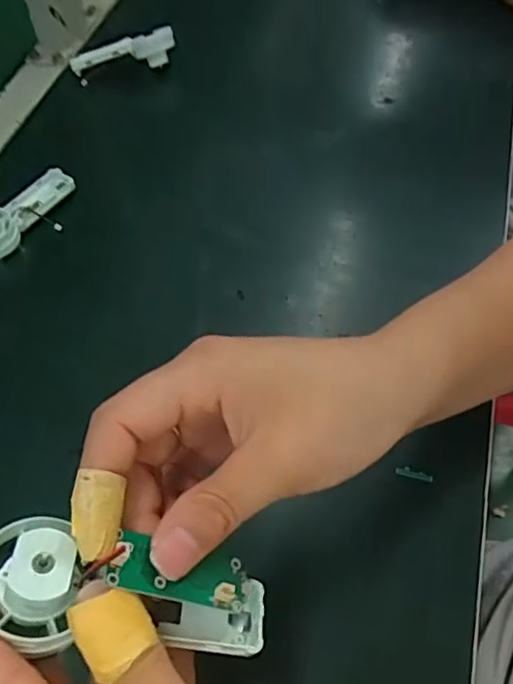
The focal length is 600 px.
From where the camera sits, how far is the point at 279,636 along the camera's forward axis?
0.305 metres

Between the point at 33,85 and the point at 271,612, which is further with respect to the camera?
the point at 33,85

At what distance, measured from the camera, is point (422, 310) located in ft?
0.859

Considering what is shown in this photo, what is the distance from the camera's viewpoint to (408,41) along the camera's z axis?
58.3 cm

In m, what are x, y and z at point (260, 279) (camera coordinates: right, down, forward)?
(0.002, -0.041, 0.404)

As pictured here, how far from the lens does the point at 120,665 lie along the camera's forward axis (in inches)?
6.41

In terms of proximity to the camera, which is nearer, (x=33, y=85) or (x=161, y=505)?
(x=161, y=505)

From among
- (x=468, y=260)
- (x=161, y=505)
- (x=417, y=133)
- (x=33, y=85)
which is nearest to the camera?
(x=161, y=505)

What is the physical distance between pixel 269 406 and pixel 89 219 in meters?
0.310

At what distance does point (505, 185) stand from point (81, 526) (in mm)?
711

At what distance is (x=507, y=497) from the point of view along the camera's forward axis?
1091 mm

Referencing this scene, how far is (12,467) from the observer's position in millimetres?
334

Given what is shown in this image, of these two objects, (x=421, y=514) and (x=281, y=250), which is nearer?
(x=421, y=514)

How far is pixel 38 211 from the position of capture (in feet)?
1.466

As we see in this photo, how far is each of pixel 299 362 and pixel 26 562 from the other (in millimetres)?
102

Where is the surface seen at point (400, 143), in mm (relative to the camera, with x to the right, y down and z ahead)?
(160, -219, 689)

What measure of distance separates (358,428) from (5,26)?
0.571m

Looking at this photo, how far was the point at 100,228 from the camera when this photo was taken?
446mm

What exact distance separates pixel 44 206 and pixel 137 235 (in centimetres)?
7.1

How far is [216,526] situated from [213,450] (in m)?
0.024

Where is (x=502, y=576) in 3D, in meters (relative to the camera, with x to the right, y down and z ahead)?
(0.172, 0.164, 0.412)

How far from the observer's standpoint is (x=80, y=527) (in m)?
0.169

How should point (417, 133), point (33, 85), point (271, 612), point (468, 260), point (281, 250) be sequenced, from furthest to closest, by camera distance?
point (468, 260) > point (417, 133) > point (33, 85) > point (281, 250) > point (271, 612)
